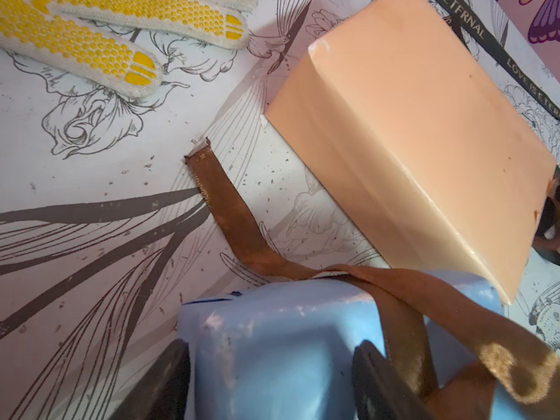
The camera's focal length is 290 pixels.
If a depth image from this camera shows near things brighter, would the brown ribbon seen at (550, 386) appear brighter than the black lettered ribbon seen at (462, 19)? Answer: yes
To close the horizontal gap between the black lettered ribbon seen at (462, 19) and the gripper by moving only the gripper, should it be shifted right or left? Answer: right
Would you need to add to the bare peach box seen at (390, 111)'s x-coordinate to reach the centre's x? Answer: no
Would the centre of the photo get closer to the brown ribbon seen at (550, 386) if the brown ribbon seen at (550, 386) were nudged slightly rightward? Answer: no
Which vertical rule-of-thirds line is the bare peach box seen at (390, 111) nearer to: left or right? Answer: right
